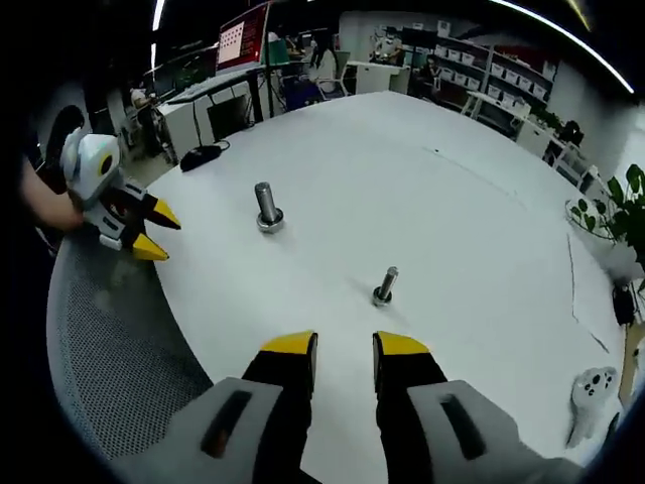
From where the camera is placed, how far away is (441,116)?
0.673m

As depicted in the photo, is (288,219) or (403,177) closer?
(288,219)

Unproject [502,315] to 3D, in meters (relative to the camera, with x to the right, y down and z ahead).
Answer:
(0.210, 0.095, 0.195)

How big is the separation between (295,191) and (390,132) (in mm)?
338

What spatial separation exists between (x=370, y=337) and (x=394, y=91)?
4130mm

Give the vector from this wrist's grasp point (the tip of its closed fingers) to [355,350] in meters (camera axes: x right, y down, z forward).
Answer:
(0.007, 0.051, 0.057)

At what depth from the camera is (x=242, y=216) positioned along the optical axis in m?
0.301

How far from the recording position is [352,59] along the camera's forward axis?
3.637m

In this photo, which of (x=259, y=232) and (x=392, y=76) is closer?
(x=259, y=232)

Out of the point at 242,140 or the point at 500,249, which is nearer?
the point at 500,249

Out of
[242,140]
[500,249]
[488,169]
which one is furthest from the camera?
[242,140]

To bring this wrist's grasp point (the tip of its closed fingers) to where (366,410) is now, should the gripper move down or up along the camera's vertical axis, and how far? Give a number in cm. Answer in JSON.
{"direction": "down", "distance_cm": 10.0}

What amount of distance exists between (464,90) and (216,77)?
186.59 inches

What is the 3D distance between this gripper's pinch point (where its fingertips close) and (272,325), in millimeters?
111

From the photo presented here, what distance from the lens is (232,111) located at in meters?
1.659

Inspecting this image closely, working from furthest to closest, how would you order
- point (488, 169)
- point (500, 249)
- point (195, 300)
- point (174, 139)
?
point (174, 139) → point (488, 169) → point (500, 249) → point (195, 300)

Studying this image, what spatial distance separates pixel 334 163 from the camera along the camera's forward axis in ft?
1.282

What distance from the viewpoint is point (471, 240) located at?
0.271 metres

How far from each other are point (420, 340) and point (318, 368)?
0.105 m

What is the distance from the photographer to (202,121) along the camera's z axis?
160.5 cm

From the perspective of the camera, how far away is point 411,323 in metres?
0.201

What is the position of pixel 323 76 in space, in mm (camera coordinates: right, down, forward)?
(-144, -1782, 1807)

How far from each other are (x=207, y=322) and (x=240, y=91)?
7.406ft

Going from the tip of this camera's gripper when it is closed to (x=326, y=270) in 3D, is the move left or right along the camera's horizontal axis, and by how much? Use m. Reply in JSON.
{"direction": "left", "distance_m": 0.023}

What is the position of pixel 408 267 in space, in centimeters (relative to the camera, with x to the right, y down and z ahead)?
(8.7, 3.3, 24.5)

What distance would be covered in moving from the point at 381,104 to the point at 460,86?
4347 millimetres

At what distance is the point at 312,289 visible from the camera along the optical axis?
0.744 feet
